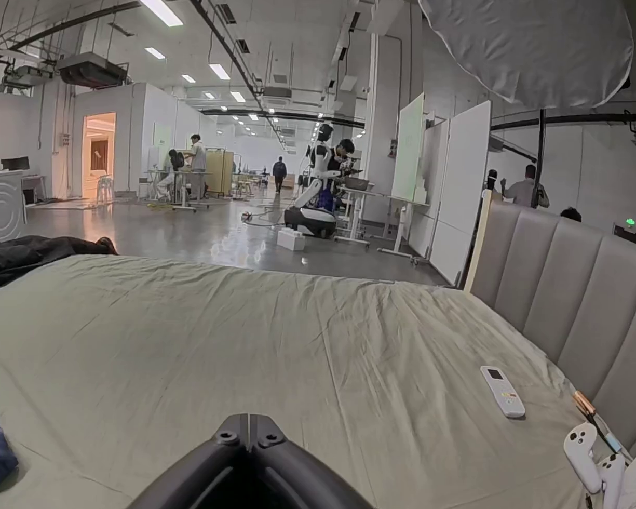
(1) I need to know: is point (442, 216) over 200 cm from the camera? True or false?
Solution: true
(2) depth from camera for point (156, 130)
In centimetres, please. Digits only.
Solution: 622.4
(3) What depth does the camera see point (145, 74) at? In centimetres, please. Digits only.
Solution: 593.2
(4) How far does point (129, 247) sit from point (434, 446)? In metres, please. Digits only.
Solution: 3.285
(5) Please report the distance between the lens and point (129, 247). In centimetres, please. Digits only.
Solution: 274.8
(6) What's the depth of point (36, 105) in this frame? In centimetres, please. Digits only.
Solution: 437.6
